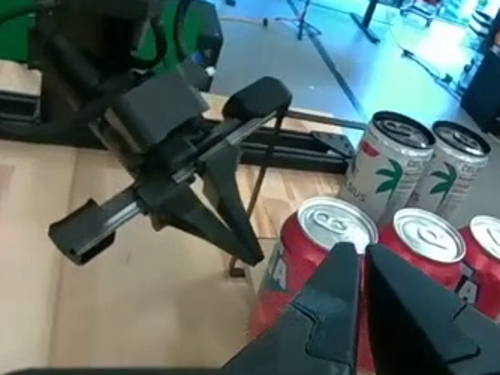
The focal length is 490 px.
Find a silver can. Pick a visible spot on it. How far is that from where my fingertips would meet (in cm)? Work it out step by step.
Where the fingertips would meet: pixel (372, 266), depth ≈ 10.9 cm
Silver can: pixel (395, 147), depth ≈ 36.8 cm
Ahead = object depth - fingertip depth = 36.8 - 10.9 = 25.9 cm
Right of the fingertips ≈ 4.3 cm
Down from the fingertips ≈ -4.6 cm
Distance = sqrt(ahead^2 + right^2 + down^2) = sqrt(25.9^2 + 4.3^2 + (-4.6)^2) = 26.7 cm
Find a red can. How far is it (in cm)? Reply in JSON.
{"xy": [325, 224], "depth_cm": 30.8}
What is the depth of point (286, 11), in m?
4.326
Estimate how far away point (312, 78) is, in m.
3.261
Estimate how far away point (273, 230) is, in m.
0.549
